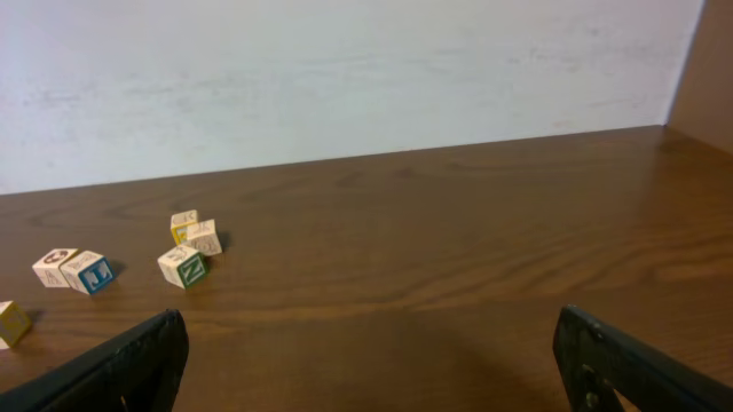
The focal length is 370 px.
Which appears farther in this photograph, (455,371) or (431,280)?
(431,280)

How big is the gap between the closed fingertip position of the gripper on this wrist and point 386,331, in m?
0.225

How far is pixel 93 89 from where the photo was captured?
537mm

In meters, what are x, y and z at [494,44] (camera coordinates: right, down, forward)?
(0.196, -0.240, 0.552)

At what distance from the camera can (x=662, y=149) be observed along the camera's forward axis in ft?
1.836

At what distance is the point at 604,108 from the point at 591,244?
1.166 feet

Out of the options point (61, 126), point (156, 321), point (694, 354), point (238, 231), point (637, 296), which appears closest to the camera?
point (156, 321)

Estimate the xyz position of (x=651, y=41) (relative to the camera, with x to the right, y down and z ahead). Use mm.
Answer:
(448, -253, 572)

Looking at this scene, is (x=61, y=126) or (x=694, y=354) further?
(x=61, y=126)

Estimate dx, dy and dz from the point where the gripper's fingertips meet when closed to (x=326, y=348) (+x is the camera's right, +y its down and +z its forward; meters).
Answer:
(-0.029, 0.081, 0.203)

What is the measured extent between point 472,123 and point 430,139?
74mm

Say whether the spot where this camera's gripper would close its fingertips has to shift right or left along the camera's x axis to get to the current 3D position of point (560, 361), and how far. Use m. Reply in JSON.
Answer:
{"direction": "right", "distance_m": 0.050}

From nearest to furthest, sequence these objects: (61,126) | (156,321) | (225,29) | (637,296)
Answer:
(156,321)
(637,296)
(225,29)
(61,126)

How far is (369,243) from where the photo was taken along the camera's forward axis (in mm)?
413

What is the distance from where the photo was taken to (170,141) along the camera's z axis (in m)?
0.585

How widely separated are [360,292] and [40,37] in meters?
0.554

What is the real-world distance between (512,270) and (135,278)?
0.387 metres

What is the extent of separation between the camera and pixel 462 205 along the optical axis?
0.468m

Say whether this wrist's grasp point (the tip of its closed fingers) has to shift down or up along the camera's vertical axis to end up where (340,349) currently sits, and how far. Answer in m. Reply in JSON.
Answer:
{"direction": "down", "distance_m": 0.081}

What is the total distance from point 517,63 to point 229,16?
0.427m

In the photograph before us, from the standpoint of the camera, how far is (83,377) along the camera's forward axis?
0.062 metres

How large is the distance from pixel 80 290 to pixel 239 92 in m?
0.330

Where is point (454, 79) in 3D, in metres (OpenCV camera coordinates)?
(0.140, -0.193, 0.573)

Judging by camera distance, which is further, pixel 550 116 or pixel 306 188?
pixel 550 116

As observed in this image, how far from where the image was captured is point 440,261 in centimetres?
37.9

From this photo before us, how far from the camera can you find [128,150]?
587 mm

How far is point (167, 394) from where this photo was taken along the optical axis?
86 millimetres
